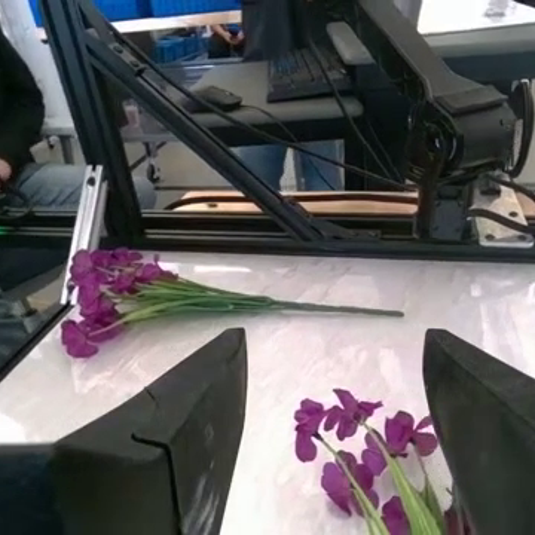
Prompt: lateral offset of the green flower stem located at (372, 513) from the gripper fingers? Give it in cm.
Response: 3.3 centimeters right.

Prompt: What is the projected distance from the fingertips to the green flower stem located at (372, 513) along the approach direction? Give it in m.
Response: 0.101 meters.

